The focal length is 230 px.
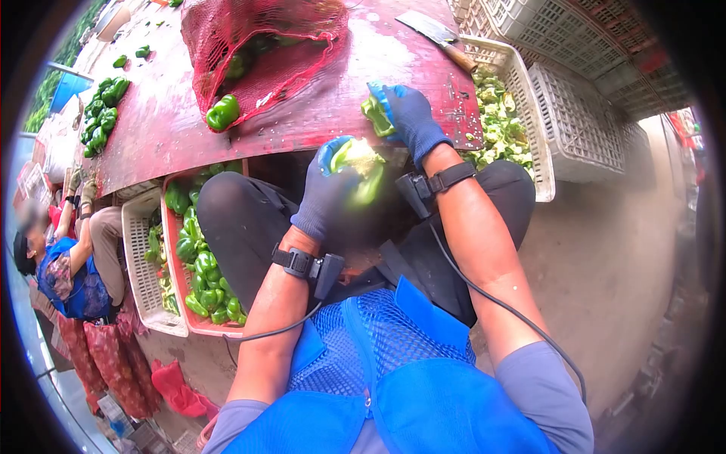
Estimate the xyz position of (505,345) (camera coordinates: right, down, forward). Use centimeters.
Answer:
(16.0, 12.4, 19.4)

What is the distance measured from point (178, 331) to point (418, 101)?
0.93m

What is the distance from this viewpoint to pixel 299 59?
0.41 metres

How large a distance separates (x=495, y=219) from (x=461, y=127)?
23.8cm

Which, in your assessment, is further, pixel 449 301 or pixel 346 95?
pixel 346 95

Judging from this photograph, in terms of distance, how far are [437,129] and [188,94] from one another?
0.67 m

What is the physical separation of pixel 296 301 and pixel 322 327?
5.5 cm

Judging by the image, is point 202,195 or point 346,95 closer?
point 202,195

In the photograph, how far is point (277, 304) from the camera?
295 millimetres

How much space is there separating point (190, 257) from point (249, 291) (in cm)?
39.8

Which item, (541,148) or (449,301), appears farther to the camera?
(541,148)

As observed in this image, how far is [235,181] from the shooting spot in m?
0.31

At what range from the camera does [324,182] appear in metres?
0.31

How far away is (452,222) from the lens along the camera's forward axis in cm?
29.6

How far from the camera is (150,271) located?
0.70 m

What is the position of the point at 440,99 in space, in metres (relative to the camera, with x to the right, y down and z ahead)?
(0.165, -0.269, 0.398)

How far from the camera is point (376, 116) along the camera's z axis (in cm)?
38.9

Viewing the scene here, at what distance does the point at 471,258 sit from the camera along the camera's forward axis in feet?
0.89

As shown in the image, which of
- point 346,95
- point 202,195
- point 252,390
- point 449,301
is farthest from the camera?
point 346,95

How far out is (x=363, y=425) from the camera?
0.518ft

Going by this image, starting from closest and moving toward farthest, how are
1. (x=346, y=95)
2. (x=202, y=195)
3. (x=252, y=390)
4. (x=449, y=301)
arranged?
(x=252, y=390) → (x=202, y=195) → (x=449, y=301) → (x=346, y=95)

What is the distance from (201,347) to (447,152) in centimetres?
128.0

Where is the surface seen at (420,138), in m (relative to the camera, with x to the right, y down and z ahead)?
(0.085, -0.129, 0.295)
